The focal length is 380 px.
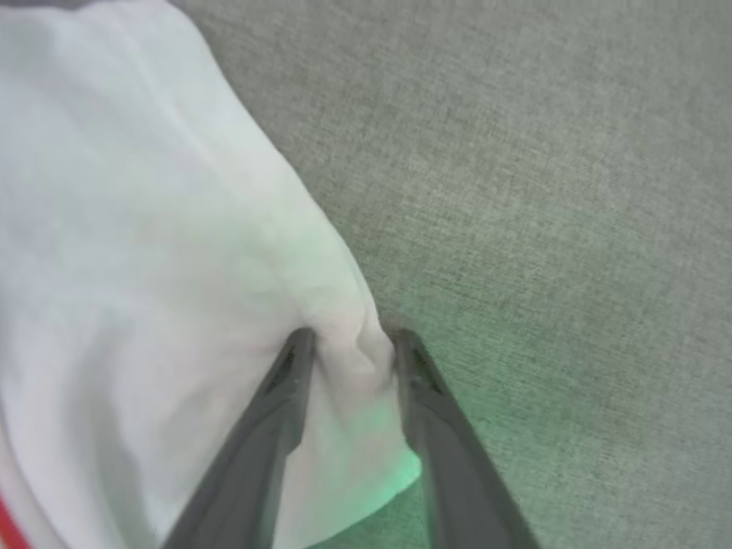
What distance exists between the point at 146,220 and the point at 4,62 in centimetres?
4.9

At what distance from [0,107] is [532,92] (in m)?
0.148

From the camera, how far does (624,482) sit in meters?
0.137

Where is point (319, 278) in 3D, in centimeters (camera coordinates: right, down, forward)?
(-1.2, 0.1, 9.4)

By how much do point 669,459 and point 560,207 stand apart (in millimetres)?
103

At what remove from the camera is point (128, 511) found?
3.37 inches

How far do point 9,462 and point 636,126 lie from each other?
0.208 m

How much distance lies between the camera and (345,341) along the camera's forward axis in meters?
0.095

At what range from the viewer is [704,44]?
14.0cm

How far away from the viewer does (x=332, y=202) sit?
107 mm

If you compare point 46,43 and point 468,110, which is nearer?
point 46,43

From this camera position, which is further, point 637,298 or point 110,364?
point 637,298

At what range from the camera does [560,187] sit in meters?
0.129

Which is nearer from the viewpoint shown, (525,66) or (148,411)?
(148,411)

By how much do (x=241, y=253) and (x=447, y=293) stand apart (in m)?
0.062

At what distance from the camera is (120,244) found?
0.085 metres

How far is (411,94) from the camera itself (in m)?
0.115

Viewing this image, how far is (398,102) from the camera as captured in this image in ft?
0.373

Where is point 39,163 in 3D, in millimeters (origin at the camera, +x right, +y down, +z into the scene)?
(-74, -25, 80)

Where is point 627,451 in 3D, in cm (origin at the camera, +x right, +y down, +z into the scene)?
(9.3, 6.3, 13.7)

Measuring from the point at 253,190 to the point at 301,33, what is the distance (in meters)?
0.052
